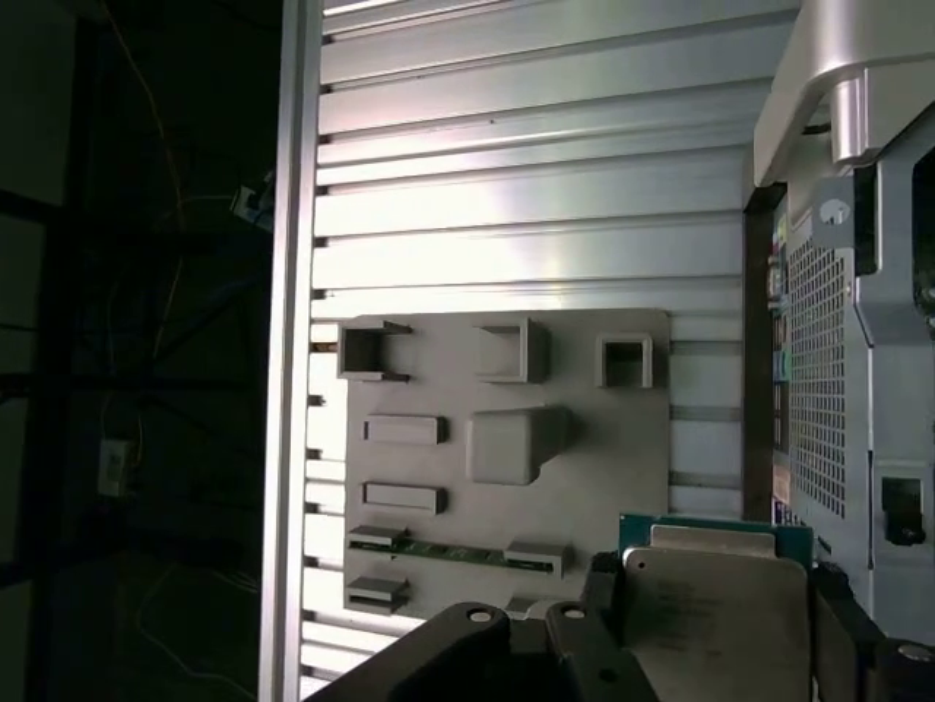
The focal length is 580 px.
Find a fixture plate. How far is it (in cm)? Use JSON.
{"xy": [497, 440], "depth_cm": 22.4}
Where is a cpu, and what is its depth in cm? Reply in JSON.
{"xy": [716, 633], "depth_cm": 13.7}
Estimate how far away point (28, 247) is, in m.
1.539
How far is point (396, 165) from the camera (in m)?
0.391
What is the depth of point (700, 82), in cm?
33.1
